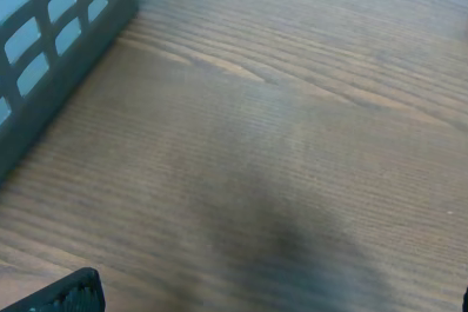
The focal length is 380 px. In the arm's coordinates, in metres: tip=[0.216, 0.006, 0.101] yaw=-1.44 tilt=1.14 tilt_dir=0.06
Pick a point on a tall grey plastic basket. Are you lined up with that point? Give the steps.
Tall grey plastic basket: pixel (18, 8)
Going straight down, the gripper lands: below the image
Offset right in the image ≈ -0.119 m
Offset up in the image ≈ 0.125 m
Image right, in the arm's axes = (cos(yaw), sin(yaw)) = (cos(-1.44), sin(-1.44)) = (0.130, -0.991)
Image up, in the arm's axes = (-sin(yaw), cos(yaw)) = (0.991, 0.130)
Move = offset right × image right + offset up × image up = -0.119 × (0.130, -0.991) + 0.125 × (0.991, 0.130) = (0.108, 0.134) m
Target = tip + move = (0.216, 0.006) + (0.108, 0.134) = (0.324, 0.140) m
Length of the move = √(0.108² + 0.134²) = 0.172 m
Lined up (within 0.02 m)? 0.172 ≥ 0.02, so no
